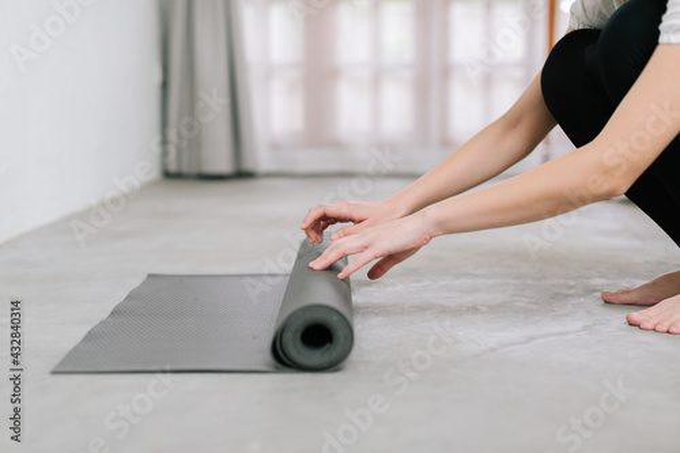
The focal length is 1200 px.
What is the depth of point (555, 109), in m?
1.729
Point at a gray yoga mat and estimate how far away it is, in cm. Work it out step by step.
Location: (223, 323)
Endpoints: (52, 372), (351, 306)
Span in the image = √((351 − 52)² + (372 − 306)²) = 306 px
True span ≈ 39.0 cm
Depth = focal length × true span ÷ span in the image = 1200 × 39.0 ÷ 306 = 152.9 cm
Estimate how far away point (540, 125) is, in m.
1.779
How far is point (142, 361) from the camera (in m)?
1.457
